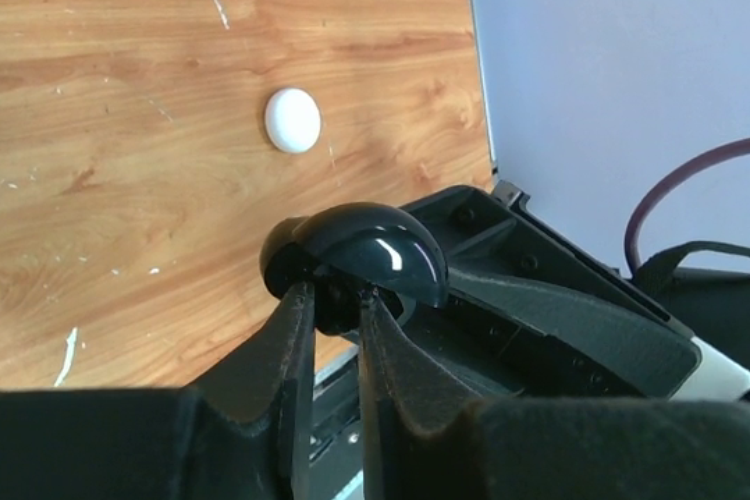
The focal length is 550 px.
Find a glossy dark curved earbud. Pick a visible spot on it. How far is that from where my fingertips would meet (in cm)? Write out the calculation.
Where the fingertips would meet: at (335, 302), depth: about 14.9 cm
Glossy dark curved earbud: at (352, 250), depth: about 13.4 cm
Ahead = object depth - fingertip depth = 13.4 - 14.9 = -1.5 cm
Right of the fingertips: about 0.4 cm
Down from the fingertips: about -1.5 cm
Total distance = sqrt(ahead^2 + right^2 + down^2) = sqrt((-1.5)^2 + 0.4^2 + (-1.5)^2) = 2.2 cm
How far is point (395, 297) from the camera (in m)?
0.145
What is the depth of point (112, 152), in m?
0.325
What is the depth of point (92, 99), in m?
0.315
